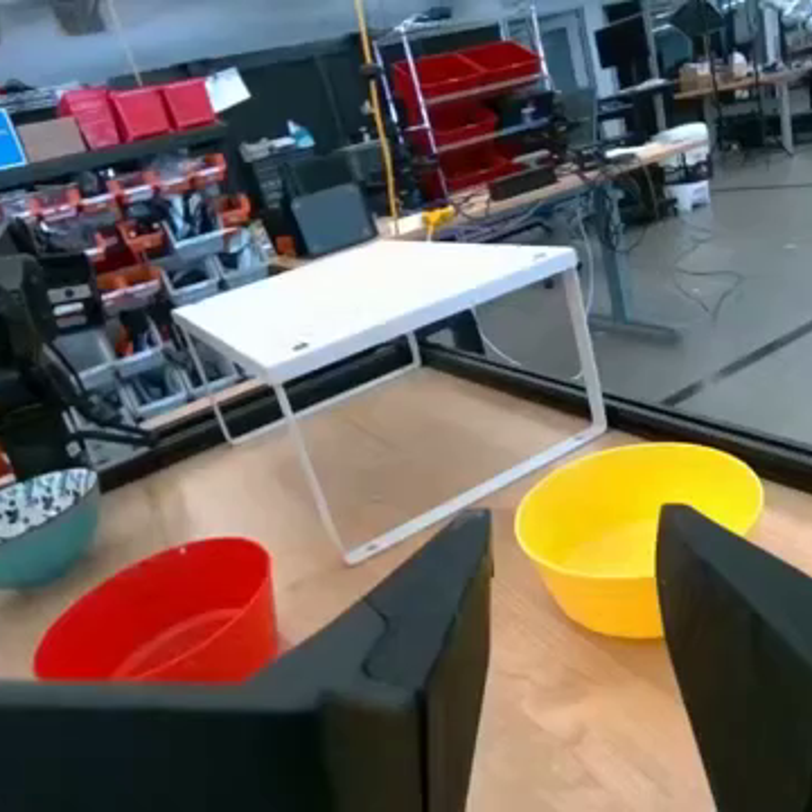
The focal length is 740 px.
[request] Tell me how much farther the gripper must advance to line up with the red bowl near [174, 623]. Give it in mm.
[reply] ~259 mm.
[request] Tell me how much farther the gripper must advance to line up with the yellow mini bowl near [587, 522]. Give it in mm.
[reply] ~261 mm.
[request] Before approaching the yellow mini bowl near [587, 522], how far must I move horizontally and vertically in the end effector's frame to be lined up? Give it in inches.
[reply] Right by 1.5 in, down by 5.6 in.
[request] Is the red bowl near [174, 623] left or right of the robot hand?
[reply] Left.
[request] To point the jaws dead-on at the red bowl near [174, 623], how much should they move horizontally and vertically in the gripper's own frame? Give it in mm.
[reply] Left by 199 mm, down by 209 mm.
